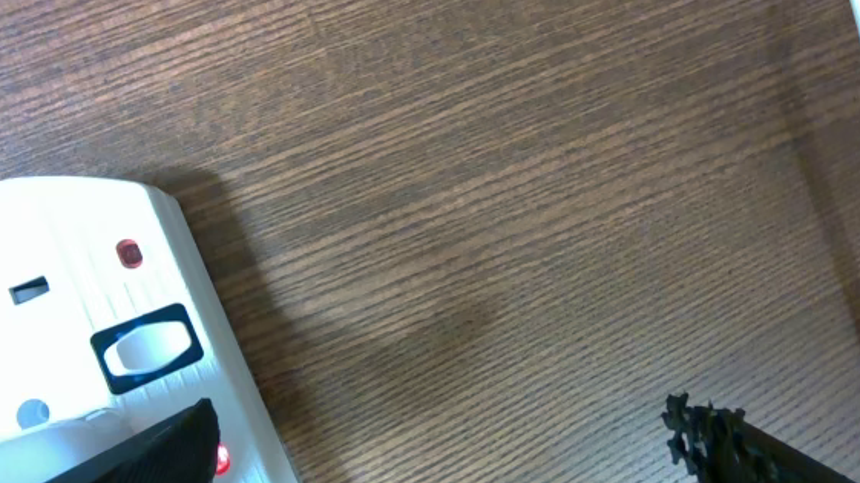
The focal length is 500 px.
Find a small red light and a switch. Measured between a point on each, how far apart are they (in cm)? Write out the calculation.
Small red light: at (128, 249), depth ≈ 12.1 cm
Switch: at (154, 344), depth ≈ 11.8 cm
Gap across the image ≈ 2.4 cm
Depth gap = 12.1 - 11.8 = 0.3 cm
Straight-line distance = sqrt(gap across the image^2 + depth gap^2) = sqrt(2.4^2 + 0.3^2) = 2.4 cm
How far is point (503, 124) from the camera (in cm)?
15.3
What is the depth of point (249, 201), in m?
0.14
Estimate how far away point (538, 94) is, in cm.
15.5
